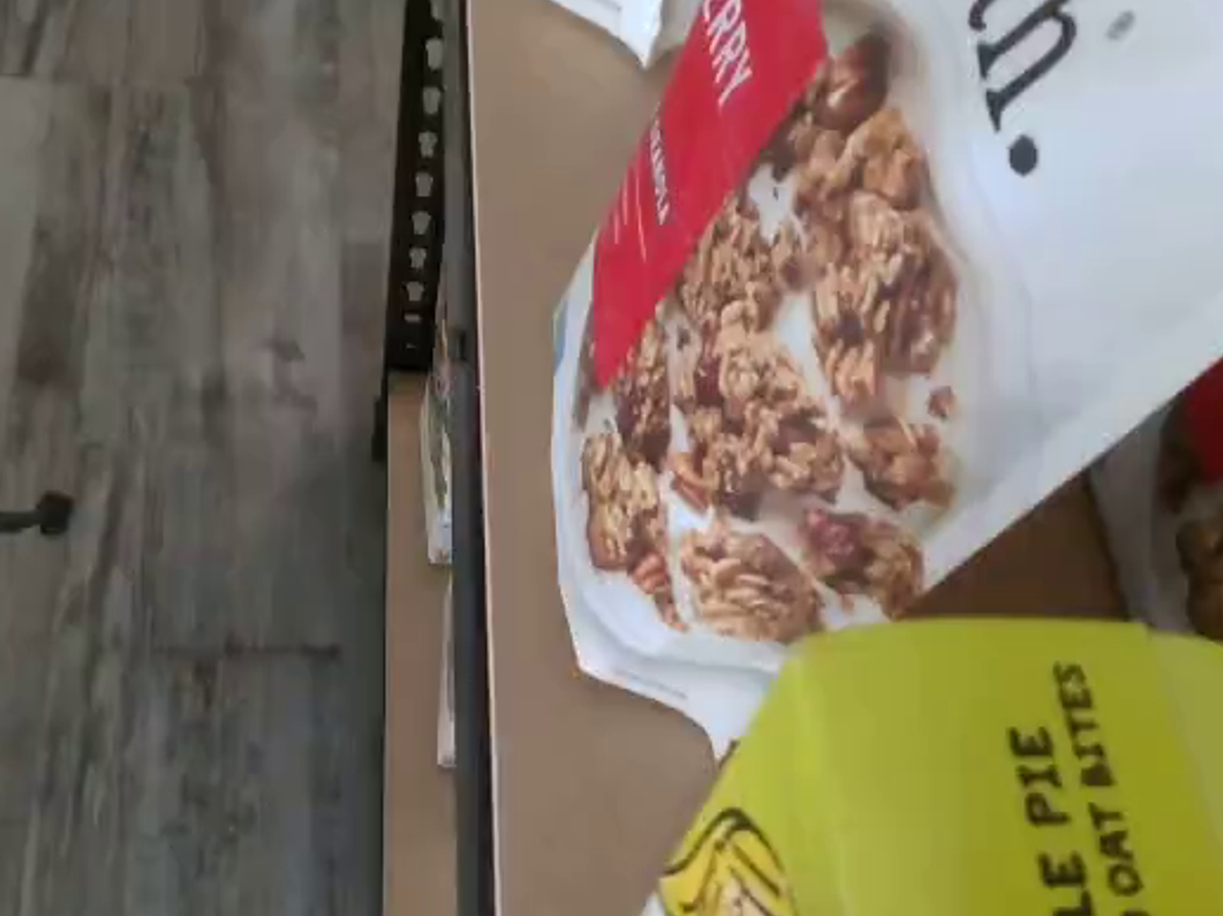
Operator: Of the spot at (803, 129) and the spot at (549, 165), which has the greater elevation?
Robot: the spot at (803, 129)
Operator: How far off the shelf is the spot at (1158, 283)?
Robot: ~0.154 m
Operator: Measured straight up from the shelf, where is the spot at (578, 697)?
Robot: ~0.000 m
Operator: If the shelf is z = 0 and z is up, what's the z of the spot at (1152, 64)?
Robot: ~0.168 m
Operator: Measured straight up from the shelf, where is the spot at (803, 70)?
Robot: ~0.123 m
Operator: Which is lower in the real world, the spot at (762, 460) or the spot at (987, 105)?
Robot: the spot at (762, 460)
